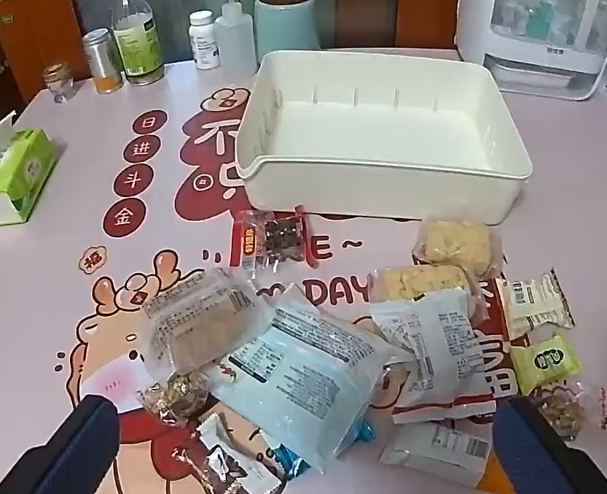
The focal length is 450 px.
Question: Between the pink table near column 12, row 435 and the teal canister near column 287, row 16, which is nearer the lens?
A. the teal canister
B. the pink table
Answer: B

Question: Depth check: which is nearer the camera, the surface at column 559, row 100 or the empty white bin near column 377, row 195?
A. the empty white bin near column 377, row 195
B. the surface at column 559, row 100
Answer: A

Question: Find the depth of the white appliance near column 538, row 4.
A. 0.291 meters
B. 0.571 meters
Answer: B

Question: What is the distance between the camera and the green tissue box near column 9, row 168?
A. 0.704 meters
B. 0.491 meters
Answer: B

Question: Compare the depth of the surface at column 41, row 392 and the surface at column 518, row 423; which is closer to the camera?
A. the surface at column 518, row 423
B. the surface at column 41, row 392
Answer: A

Question: Of the surface at column 508, row 115 and the light blue packet near column 305, row 384, which one is farther from the camera?
A. the surface at column 508, row 115
B. the light blue packet near column 305, row 384
Answer: A

